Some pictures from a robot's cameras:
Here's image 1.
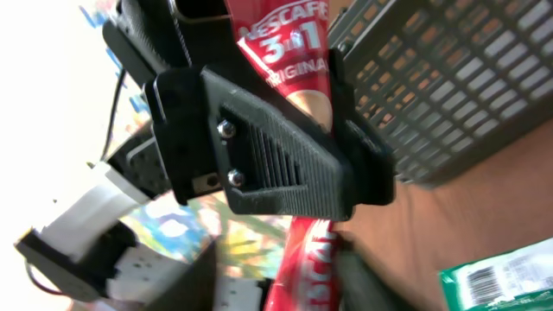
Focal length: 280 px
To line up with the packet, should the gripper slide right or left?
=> right
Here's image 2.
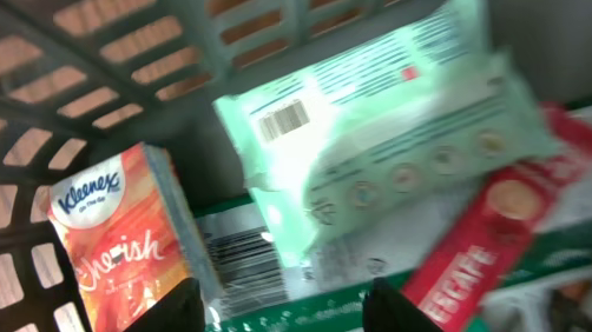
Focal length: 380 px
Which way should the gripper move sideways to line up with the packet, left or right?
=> left
